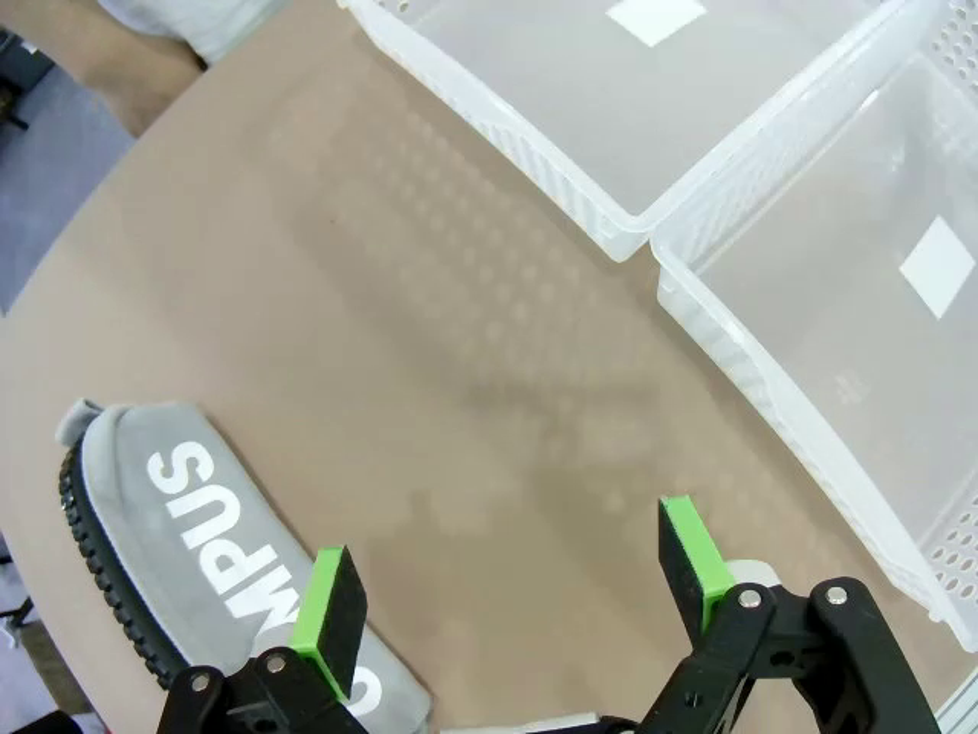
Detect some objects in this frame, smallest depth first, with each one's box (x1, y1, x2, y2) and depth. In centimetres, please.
1. white plastic basket: [653, 0, 978, 651], 23.1 cm
2. white plastic basket: [341, 0, 900, 261], 25.2 cm

